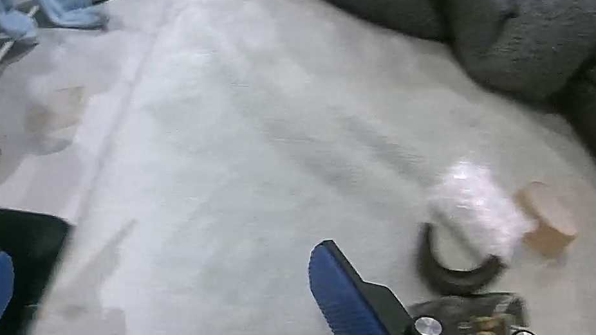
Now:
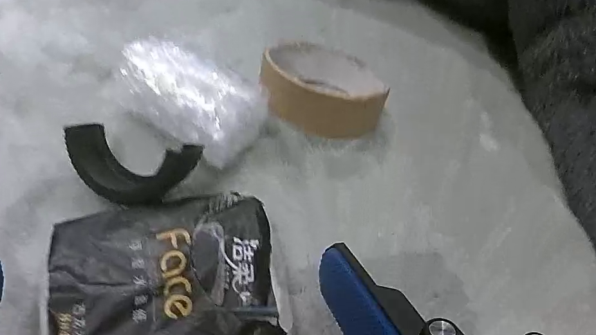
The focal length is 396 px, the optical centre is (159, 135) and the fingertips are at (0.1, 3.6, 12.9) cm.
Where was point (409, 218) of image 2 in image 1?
[571, 318]
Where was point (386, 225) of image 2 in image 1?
[560, 321]
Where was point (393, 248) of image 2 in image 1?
out of view
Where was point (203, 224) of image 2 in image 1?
[499, 313]
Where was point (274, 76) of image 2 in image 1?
[528, 209]
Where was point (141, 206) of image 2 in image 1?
[457, 296]
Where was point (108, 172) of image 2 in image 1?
[440, 266]
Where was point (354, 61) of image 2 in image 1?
[561, 201]
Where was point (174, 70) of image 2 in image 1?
[487, 197]
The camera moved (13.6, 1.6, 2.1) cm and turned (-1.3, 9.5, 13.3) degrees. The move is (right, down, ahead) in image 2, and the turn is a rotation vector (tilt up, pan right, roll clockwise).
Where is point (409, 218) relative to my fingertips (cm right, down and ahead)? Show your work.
Match in image 1: (571, 318)
Lens distortion: too large to triangulate
Depth by eye ≈ 12.8 cm
Right of the camera ≈ 9.6 cm
Down from the camera ≈ 3.2 cm
Offset = (right, down, depth) − fingertips = (9.6, 3.2, 12.8) − (0.1, 3.6, 12.9) = (9.5, -0.4, -0.1) cm
Between the fingers? no
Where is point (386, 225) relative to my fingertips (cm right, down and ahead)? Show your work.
Match in image 1: (560, 321)
Lens distortion: too large to triangulate
Depth by eye ≈ 12.8 cm
Right of the camera ≈ 8.5 cm
Down from the camera ≈ 3.4 cm
Offset = (right, down, depth) − fingertips = (8.5, 3.4, 12.8) − (0.1, 3.6, 12.9) = (8.4, -0.2, -0.1) cm
Between the fingers? no
